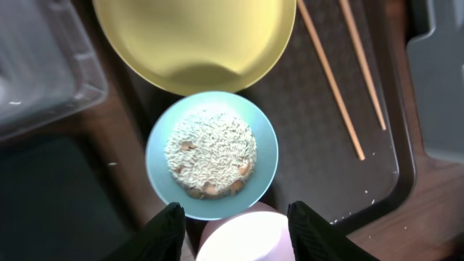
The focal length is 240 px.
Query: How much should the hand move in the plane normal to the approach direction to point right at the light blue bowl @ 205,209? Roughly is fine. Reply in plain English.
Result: Move the gripper 3 cm to the left and 10 cm down.
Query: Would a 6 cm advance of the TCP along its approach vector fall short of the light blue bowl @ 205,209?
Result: Yes
